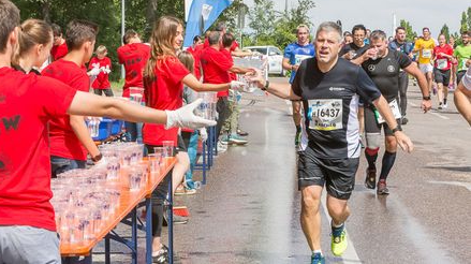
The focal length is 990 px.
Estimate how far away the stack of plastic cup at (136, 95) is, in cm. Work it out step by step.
Opposite edges: (139, 87), (139, 104)
Physical size ~ 17.3 cm
Size in pixels = 104 - 87 = 17 px
Depth = focal length * physical size / size in pixels = 990 * 17.3 / 17 = 1007.5 cm
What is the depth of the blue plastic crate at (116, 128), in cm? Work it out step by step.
Opposite edges: (114, 119), (114, 135)
Physical size ~ 21.1 cm
Size in pixels = 135 - 119 = 16 px
Depth = focal length * physical size / size in pixels = 990 * 21.1 / 16 = 1305.6 cm
